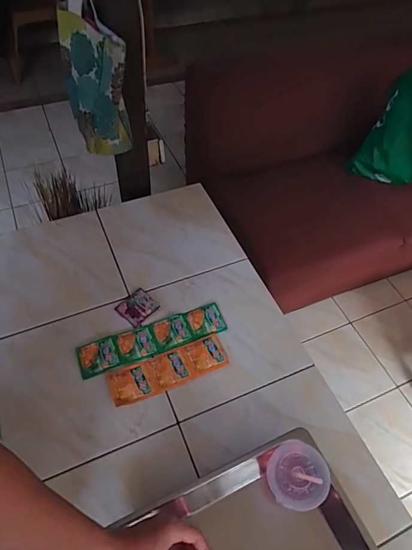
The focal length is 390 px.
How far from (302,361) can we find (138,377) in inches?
12.92

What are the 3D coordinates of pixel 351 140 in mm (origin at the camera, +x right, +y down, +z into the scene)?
(629, -582, 1697)

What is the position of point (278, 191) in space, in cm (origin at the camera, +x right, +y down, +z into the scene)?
(33.7, -38.7, 181.8)

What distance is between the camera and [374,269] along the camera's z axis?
1.526 metres

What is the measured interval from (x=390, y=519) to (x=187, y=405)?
0.381m

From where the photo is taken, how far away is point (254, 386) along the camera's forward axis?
30.02 inches

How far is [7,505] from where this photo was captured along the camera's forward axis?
0.394 meters

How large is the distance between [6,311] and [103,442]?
1.148 ft

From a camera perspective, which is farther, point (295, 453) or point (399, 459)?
point (399, 459)

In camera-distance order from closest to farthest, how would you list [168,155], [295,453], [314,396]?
[295,453] < [314,396] < [168,155]

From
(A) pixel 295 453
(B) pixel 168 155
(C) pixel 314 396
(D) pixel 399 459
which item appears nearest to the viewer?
(A) pixel 295 453

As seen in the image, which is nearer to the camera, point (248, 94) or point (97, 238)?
point (97, 238)

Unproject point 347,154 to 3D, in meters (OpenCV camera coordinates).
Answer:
(0.624, -0.532, 1.729)

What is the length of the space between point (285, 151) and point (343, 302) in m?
0.697

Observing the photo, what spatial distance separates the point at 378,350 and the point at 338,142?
0.886m

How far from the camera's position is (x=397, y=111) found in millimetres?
1487

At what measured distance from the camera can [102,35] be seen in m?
0.737

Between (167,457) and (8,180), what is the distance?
186.5cm

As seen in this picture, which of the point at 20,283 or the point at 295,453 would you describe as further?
the point at 20,283

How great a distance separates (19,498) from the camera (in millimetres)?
401

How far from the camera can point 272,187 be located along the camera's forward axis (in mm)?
1803

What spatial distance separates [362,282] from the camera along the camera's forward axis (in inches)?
65.35

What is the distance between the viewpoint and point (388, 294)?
1.708 metres
